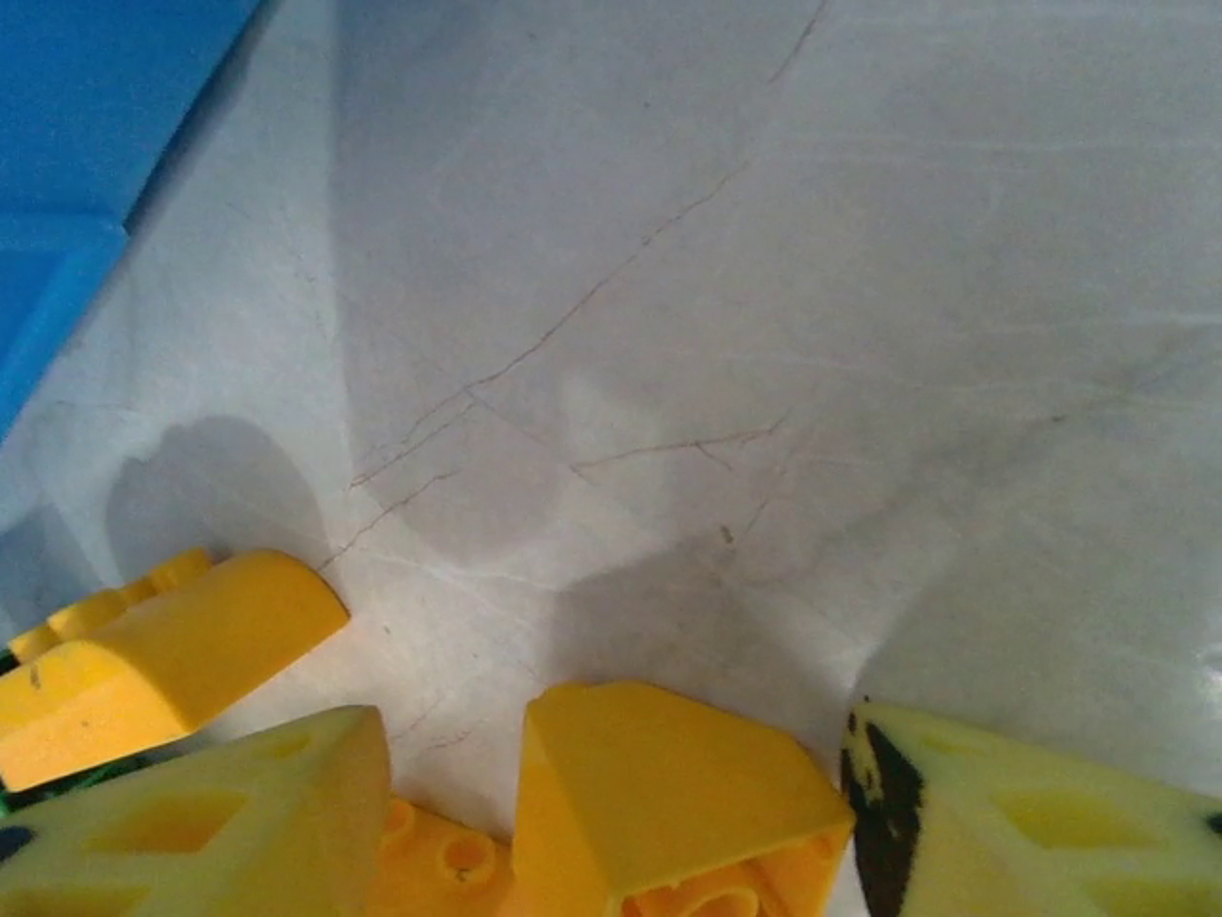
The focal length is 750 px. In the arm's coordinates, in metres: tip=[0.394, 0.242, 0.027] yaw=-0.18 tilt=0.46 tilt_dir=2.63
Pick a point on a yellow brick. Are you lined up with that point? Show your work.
Yellow brick: pixel (659, 793)
Where the gripper would land: (613, 744)
Error right in the picture ≈ 0.008 m
Error up in the picture ≈ -0.001 m
Picture right, in the arm's axes = (cos(yaw), sin(yaw)) = (cos(-0.18), sin(-0.18)) = (0.984, -0.179)
Picture up, in the arm's axes = (-sin(yaw), cos(yaw)) = (0.179, 0.984)
Move = error right × picture right + error up × picture up = 0.008 × (0.984, -0.179) + (-0.001) × (0.179, 0.984) = (0.008, -0.002) m
Target = tip + move = (0.394, 0.242) + (0.008, -0.002) = (0.402, 0.240) m
Length of the move = √(0.008² + (-0.002)²) = 0.008 m
Lined up (within 0.02 m)? 0.008 < 0.02, so yes
